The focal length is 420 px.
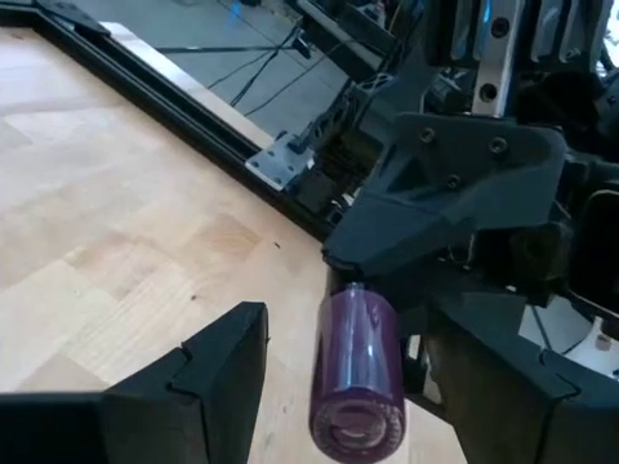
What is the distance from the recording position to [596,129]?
0.597 ft

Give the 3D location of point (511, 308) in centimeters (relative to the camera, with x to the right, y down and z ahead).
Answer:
(6.7, 2.6, 13.9)

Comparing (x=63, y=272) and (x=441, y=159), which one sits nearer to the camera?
(x=441, y=159)

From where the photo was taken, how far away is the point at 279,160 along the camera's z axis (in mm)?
507

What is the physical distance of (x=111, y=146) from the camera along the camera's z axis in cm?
38.3

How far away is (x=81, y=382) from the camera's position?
0.21 metres

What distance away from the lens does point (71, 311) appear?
0.24 metres

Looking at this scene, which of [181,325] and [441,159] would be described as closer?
[441,159]

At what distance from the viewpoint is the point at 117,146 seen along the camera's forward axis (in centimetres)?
38.8

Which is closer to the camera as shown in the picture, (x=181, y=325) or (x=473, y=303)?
(x=473, y=303)

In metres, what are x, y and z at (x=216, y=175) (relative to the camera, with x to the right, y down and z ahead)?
(-0.101, -0.061, 0.451)

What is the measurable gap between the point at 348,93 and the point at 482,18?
0.28m

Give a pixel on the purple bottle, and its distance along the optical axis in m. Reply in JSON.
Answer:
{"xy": [357, 374], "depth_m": 0.079}

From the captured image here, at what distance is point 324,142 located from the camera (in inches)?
17.59

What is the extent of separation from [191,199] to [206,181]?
45mm

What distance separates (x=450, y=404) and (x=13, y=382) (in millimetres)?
207

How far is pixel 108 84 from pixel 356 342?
1.570ft

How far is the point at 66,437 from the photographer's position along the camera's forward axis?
0.118 ft
